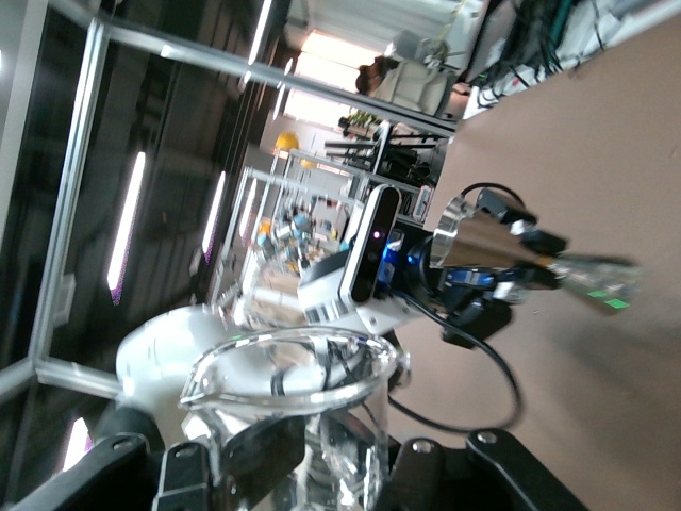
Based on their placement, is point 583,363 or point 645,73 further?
point 645,73

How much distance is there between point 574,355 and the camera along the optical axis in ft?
1.599

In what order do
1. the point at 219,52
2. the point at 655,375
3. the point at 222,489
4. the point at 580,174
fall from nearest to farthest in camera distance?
1. the point at 222,489
2. the point at 655,375
3. the point at 580,174
4. the point at 219,52

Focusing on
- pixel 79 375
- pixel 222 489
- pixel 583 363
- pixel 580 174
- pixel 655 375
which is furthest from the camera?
pixel 79 375

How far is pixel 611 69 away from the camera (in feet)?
1.902

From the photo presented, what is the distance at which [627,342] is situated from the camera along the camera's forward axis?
41.5cm

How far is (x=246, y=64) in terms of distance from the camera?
4.149 ft

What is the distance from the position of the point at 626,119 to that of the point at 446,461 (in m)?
0.575

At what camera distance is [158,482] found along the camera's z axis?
0.098m

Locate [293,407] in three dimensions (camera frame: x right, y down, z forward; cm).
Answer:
(-1.2, 3.7, 10.2)

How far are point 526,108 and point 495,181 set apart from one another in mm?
156

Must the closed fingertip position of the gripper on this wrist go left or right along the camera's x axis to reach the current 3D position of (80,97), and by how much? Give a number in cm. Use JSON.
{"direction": "left", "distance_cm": 79.9}

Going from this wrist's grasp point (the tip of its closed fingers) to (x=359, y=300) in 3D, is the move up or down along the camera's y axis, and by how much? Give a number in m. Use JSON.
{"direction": "up", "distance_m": 0.025}

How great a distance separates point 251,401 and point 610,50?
728mm

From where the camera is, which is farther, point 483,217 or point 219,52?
point 219,52

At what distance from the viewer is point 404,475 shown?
9.8 centimetres

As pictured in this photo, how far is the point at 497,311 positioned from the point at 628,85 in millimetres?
431

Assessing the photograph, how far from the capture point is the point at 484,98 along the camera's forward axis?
1080mm

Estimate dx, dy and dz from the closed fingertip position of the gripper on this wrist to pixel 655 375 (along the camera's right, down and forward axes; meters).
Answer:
(0.298, 0.048, 0.210)

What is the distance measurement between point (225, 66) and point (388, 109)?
1.721 feet

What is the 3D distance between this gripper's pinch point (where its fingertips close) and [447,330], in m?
0.196

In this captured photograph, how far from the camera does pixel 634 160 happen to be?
0.480 meters

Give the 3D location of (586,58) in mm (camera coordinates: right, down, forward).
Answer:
(393, -321, 656)

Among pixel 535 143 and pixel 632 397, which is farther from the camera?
pixel 535 143

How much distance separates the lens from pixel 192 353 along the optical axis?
394 millimetres

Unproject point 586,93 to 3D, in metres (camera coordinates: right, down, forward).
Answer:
(0.374, -0.251, 0.625)

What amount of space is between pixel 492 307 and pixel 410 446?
0.703 feet
